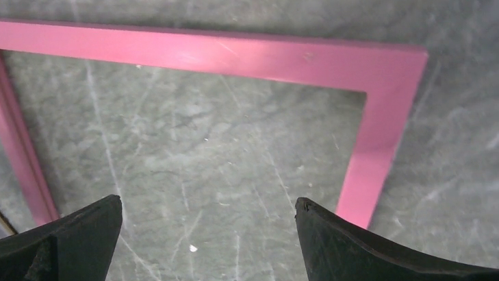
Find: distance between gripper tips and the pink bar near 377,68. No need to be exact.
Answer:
about 10 centimeters
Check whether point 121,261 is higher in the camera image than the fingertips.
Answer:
no
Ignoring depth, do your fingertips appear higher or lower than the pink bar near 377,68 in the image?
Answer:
lower
